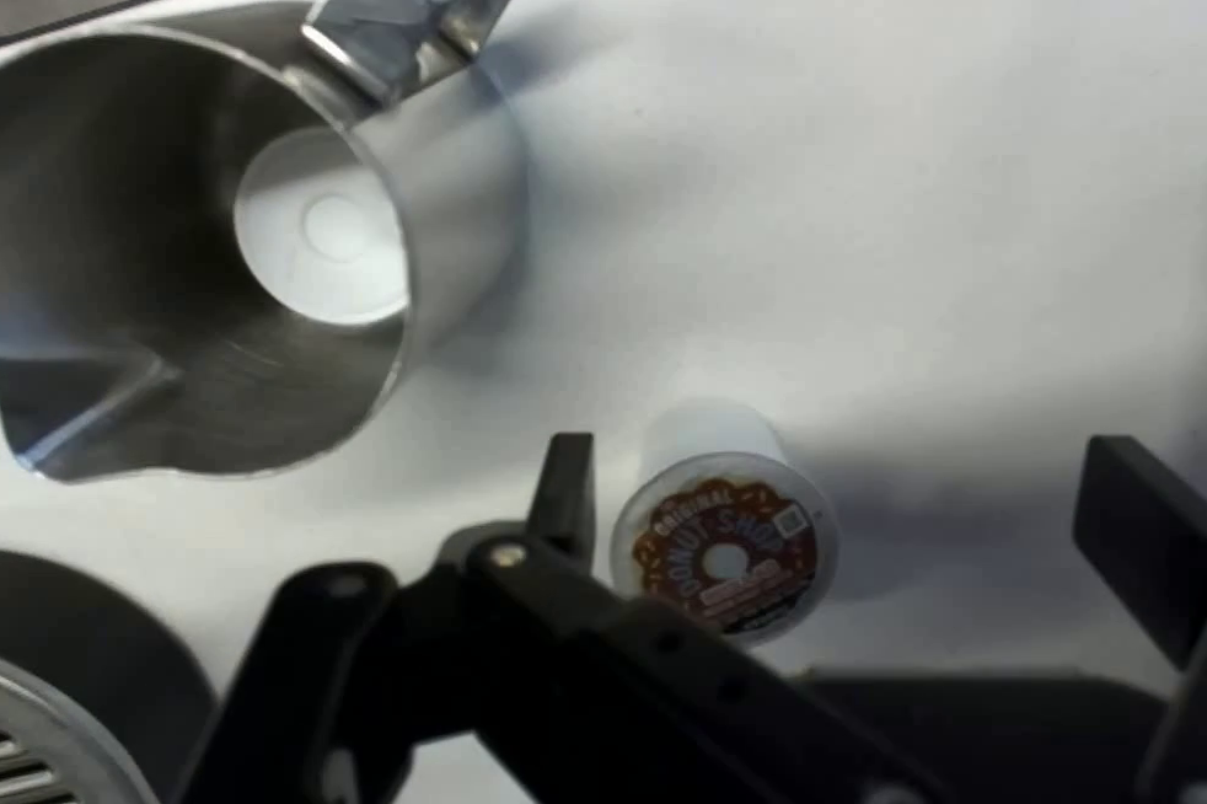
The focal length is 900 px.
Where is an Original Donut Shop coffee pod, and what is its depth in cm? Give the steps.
Location: (725, 529)
Opposite edges: (644, 483), (835, 565)
Size in the image = sqrt((835 - 644)^2 + (565 - 483)^2) = 208 px
Actual size ≈ 4.6 cm
Depth = focal length * actual size / size in the image = 900 * 4.6 / 208 = 19.9 cm
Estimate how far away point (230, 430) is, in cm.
14.0
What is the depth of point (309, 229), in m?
0.16
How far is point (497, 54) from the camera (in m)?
0.20
